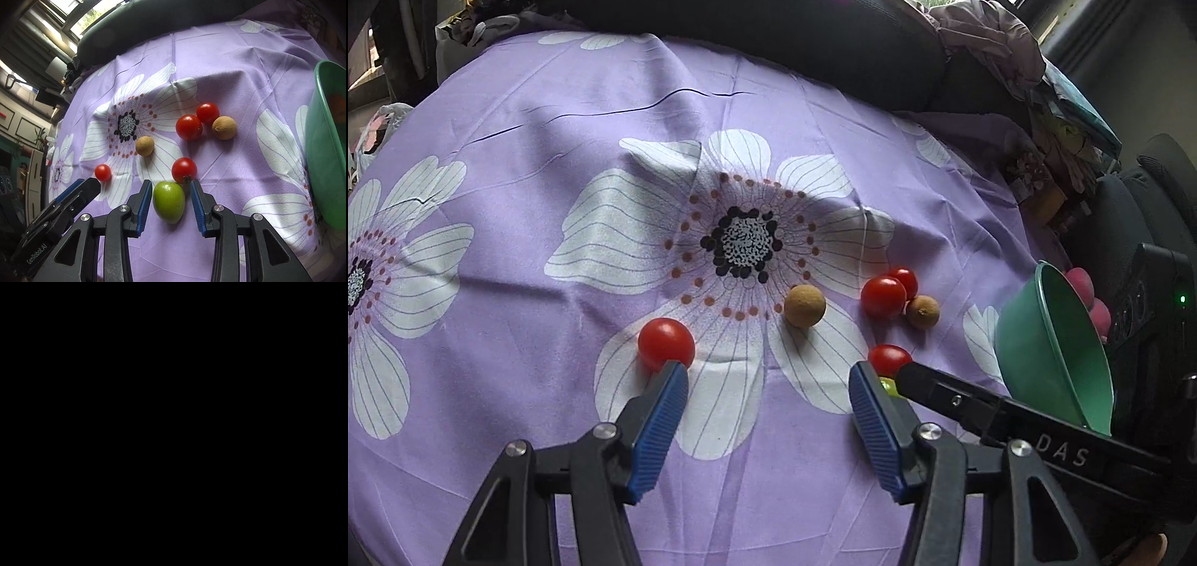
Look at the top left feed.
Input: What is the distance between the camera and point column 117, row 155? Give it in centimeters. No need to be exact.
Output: 20cm
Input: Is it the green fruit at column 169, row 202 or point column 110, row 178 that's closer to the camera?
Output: The green fruit at column 169, row 202
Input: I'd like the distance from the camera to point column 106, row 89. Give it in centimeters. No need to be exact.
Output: 31cm
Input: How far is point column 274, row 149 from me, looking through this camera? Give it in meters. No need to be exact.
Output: 0.09m
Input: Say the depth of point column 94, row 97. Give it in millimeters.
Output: 322mm
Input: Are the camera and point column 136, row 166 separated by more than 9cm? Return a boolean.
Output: True
